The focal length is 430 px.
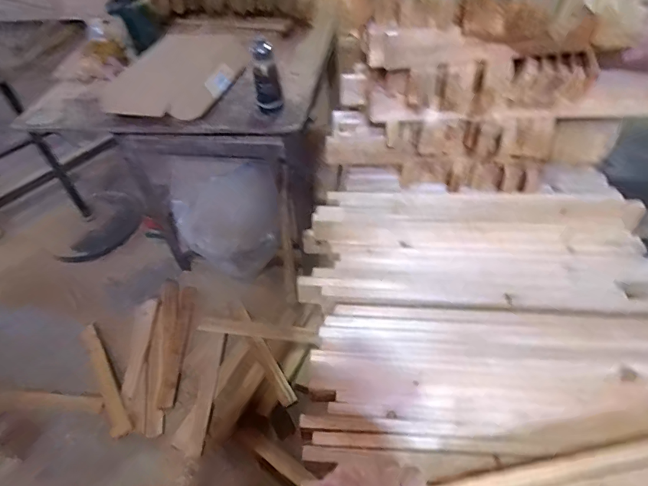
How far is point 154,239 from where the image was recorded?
6.320ft

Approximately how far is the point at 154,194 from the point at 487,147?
143.4 centimetres

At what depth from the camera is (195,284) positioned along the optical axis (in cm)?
176.9

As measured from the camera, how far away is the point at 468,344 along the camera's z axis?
2.034ft

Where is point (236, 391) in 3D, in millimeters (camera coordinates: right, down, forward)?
(-297, 503, 1463)

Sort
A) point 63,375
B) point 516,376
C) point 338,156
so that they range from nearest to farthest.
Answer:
point 516,376, point 338,156, point 63,375

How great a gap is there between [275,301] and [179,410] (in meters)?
0.500

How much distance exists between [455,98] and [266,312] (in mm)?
1183

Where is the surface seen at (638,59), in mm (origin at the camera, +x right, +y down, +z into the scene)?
(513, -299, 703)

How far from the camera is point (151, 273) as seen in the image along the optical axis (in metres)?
1.979

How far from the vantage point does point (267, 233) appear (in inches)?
65.84

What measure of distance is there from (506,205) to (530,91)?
0.606 feet

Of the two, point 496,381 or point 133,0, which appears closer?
point 496,381

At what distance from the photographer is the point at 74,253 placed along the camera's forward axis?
2097 millimetres

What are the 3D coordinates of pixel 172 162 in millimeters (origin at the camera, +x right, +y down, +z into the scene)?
(-514, -273, 1460)

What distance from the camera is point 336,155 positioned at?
0.835 meters

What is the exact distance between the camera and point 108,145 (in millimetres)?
2480

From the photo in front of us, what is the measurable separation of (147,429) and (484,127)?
1361 mm

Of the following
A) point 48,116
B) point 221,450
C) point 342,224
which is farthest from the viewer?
point 48,116

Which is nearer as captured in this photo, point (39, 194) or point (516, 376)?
point (516, 376)

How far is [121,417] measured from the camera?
1440mm

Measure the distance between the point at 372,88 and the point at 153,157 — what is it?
41.12 inches

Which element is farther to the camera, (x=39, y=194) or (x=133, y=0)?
(x=39, y=194)
